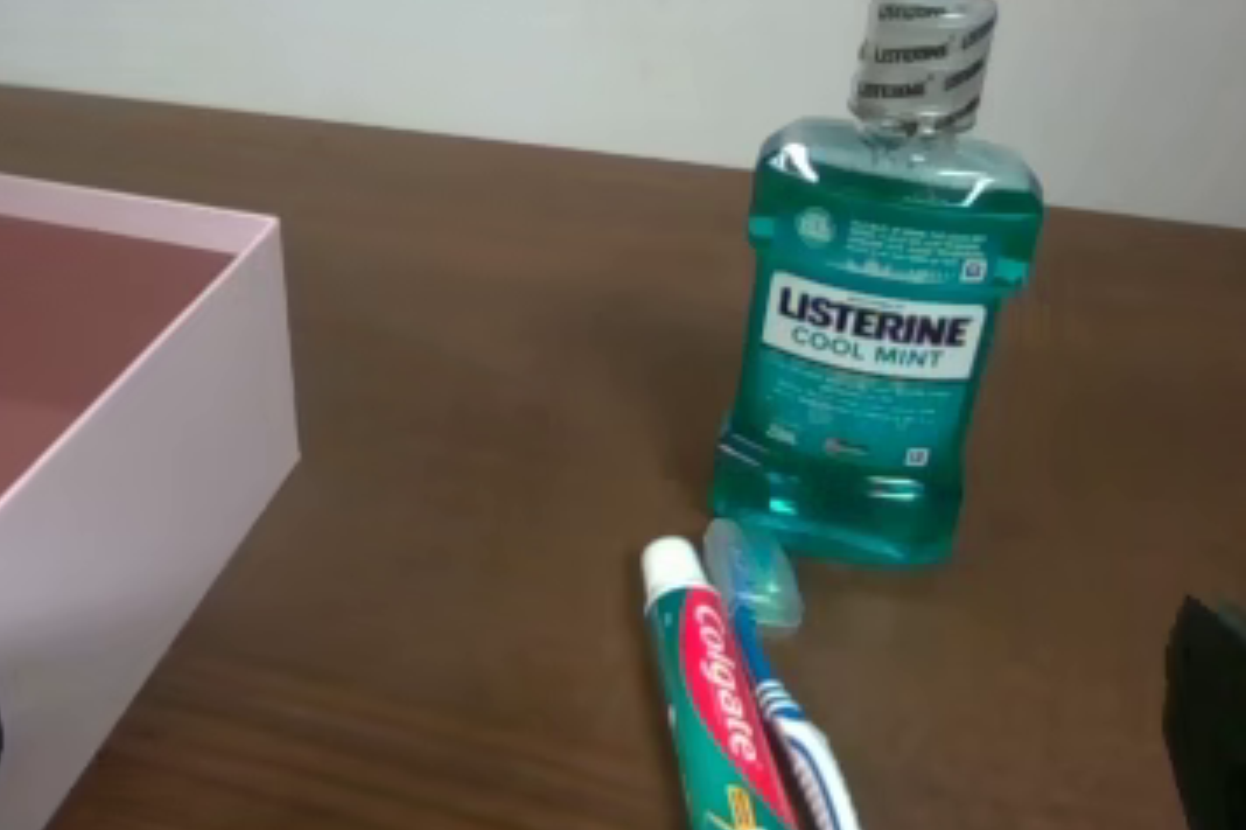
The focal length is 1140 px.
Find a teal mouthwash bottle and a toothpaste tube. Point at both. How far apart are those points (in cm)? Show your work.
Teal mouthwash bottle: at (901, 204), depth ≈ 29.7 cm
Toothpaste tube: at (736, 793), depth ≈ 26.2 cm
Offset in the image plane ≈ 14.7 cm
Depth offset = 29.7 − 26.2 = 3.5 cm
Total distance = √(offset in the image plane² + depth offset²) = √(14.7² + 3.5²) = 15.1 cm
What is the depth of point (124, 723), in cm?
29.5
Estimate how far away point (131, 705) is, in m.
0.299
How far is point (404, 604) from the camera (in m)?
0.338
